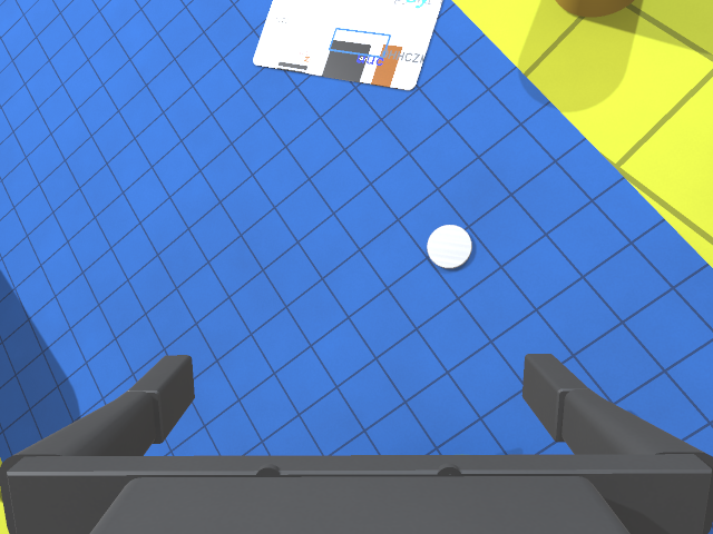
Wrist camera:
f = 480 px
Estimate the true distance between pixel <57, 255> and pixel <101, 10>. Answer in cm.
Best guess: 14.4 centimeters.

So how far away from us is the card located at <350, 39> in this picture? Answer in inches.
The card located at <350, 39> sits about 8.9 inches away.

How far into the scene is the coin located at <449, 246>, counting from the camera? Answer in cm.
Depth: 19.8 centimeters.

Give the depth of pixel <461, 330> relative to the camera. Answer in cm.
The depth is 19.4 centimeters.

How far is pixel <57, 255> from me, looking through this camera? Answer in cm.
I'd say 26.2 centimeters.

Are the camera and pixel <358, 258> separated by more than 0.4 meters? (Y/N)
N

